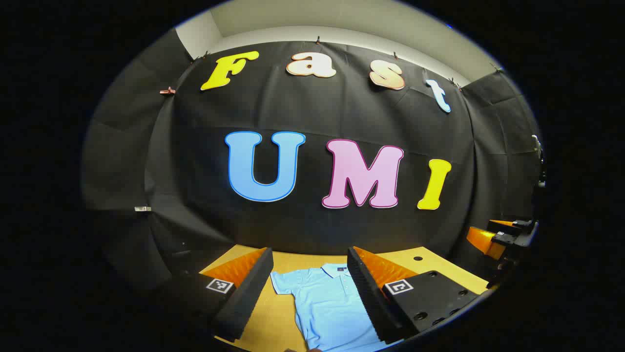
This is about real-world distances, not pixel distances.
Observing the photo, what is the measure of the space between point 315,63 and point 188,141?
0.779m

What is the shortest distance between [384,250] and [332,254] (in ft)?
0.910

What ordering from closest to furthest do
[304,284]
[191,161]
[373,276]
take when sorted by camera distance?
[373,276]
[304,284]
[191,161]

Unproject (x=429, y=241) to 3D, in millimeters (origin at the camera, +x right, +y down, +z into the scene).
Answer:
(708, 419, 671)

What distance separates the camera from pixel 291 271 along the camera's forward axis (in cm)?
54.0

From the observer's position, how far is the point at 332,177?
607mm

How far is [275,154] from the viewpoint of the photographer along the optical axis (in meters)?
0.592

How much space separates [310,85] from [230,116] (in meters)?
0.395

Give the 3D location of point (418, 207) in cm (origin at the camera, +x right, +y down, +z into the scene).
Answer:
(52.8, 15.2, 63.0)

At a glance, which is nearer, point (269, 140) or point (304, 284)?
point (304, 284)

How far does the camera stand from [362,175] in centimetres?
60.6

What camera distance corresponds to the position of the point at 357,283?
0.094 meters

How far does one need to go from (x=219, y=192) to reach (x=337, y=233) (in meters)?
0.569

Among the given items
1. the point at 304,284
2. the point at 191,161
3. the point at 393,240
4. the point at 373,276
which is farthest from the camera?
the point at 393,240

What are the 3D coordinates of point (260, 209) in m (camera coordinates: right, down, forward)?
(-0.219, 0.144, 0.635)

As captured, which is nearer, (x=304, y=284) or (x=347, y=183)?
(x=304, y=284)

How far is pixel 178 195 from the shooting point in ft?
1.837

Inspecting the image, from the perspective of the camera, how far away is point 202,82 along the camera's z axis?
0.573 meters

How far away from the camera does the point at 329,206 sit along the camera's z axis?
2.056 ft

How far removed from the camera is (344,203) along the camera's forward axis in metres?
0.624

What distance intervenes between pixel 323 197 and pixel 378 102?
558 millimetres

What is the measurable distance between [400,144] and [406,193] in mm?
255
